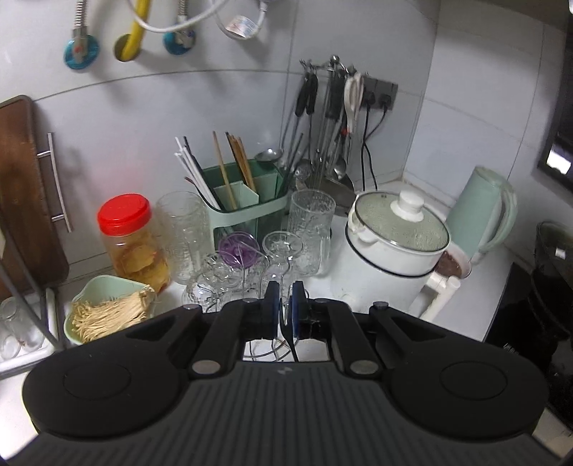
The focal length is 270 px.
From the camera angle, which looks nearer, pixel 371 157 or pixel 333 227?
pixel 333 227

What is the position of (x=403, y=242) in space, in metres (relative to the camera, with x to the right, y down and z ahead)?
(0.160, 0.023, 0.342)

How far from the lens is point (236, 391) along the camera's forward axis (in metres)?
0.051

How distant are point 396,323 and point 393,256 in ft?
0.932

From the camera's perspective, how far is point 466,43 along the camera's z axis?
59.9cm

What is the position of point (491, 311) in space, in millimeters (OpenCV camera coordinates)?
(485, 202, 472)

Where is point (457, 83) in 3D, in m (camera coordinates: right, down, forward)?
(0.595, -0.495, 0.695)

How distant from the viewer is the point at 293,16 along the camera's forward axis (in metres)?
0.403

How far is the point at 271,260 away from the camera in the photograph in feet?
1.322

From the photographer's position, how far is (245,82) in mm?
437

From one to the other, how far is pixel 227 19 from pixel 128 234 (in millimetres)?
380

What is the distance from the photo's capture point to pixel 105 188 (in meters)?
0.380

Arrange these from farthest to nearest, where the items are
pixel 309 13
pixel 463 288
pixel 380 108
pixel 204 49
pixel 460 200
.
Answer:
pixel 380 108 > pixel 460 200 > pixel 463 288 > pixel 309 13 > pixel 204 49

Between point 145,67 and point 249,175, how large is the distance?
254 millimetres

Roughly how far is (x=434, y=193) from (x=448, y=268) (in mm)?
511

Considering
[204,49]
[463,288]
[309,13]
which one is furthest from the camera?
[463,288]

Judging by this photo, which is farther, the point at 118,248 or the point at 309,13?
the point at 309,13

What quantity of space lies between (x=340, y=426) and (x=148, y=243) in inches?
16.69

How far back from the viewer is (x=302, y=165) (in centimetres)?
60.9

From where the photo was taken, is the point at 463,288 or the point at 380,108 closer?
the point at 463,288

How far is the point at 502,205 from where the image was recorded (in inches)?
19.77

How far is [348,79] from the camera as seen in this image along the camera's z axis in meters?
0.404

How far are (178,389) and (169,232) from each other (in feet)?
1.270
